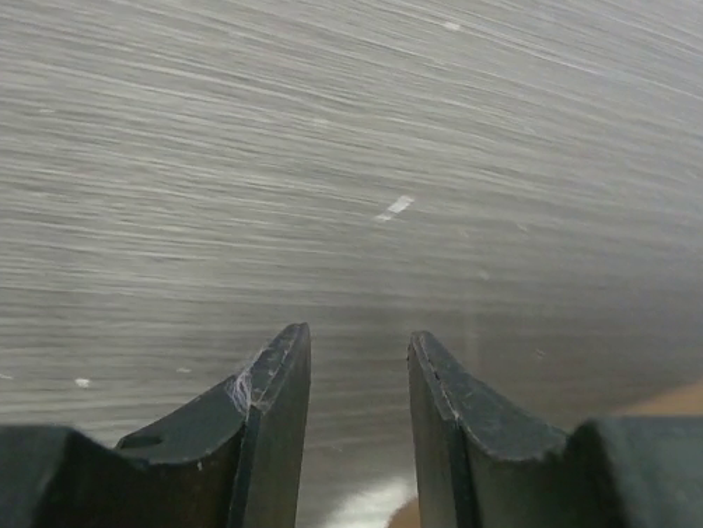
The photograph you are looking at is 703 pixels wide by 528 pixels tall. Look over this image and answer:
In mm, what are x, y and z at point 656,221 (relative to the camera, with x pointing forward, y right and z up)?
(364, 205, 28)

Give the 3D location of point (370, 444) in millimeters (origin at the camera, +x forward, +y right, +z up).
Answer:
(247, 9, -82)

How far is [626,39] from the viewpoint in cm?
38.9

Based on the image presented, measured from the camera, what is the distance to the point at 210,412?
89 millimetres

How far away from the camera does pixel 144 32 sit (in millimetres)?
240

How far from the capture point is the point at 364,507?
0.788 ft

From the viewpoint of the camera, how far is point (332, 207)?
0.860 ft

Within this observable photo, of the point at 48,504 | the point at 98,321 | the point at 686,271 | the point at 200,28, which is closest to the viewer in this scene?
the point at 48,504

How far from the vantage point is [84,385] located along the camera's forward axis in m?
0.204

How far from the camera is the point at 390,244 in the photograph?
0.893 ft

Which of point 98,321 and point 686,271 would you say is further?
point 686,271

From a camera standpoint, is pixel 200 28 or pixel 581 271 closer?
pixel 200 28

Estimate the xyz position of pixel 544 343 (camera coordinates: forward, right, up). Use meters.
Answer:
(0.302, 0.107, -0.044)

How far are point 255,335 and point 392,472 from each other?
0.293ft

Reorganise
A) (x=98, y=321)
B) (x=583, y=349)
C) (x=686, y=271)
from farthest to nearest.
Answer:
(x=686, y=271) → (x=583, y=349) → (x=98, y=321)

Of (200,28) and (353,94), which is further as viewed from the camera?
(353,94)

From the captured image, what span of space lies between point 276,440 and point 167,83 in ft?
0.623

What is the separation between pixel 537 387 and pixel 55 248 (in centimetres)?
24.0

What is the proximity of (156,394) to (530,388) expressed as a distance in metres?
0.189

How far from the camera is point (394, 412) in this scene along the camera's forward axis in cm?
25.5

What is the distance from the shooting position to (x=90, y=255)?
8.40 inches

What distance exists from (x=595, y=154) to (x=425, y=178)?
0.448 feet

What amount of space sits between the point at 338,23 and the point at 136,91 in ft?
0.364
